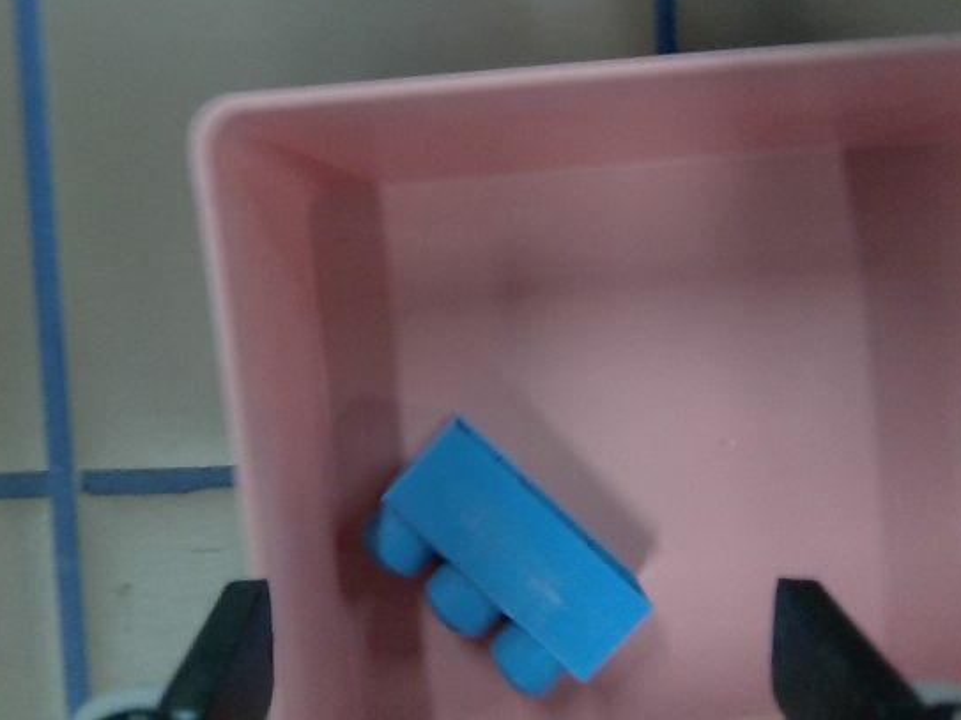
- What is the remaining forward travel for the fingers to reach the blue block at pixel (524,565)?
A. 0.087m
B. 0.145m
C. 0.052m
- B. 0.145m
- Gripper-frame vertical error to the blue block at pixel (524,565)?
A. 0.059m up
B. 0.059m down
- B. 0.059m down
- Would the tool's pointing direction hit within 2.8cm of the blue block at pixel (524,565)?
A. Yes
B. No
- B. No
